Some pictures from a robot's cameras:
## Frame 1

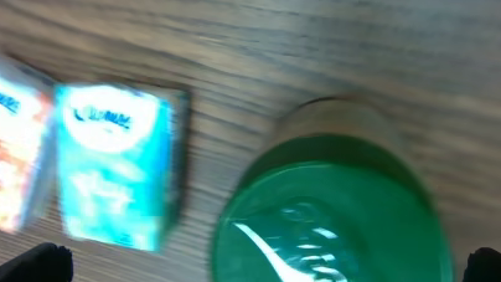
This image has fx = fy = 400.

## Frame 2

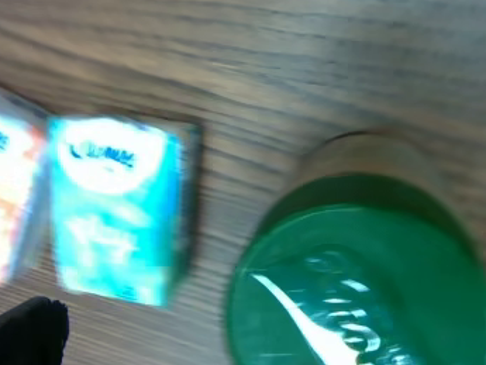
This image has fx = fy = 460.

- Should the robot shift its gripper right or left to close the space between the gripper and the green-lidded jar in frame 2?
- Right.
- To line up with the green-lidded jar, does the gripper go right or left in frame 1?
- Right.
